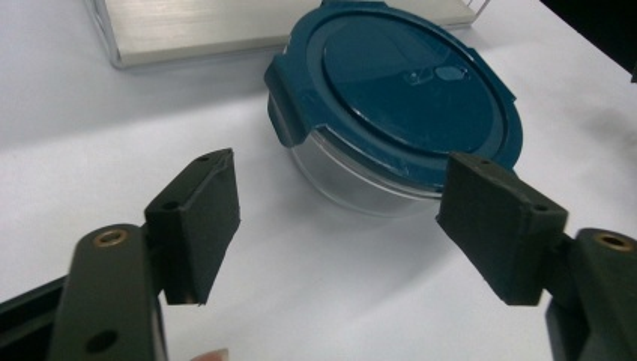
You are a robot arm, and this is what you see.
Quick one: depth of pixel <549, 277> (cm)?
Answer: approximately 7.6cm
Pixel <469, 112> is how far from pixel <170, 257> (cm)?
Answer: approximately 17.7cm
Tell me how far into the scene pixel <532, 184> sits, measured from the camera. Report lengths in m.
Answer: approximately 0.279m
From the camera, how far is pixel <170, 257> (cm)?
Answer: approximately 7.6cm
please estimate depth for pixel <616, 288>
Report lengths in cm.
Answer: approximately 5.7cm
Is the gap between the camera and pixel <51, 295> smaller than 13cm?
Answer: yes
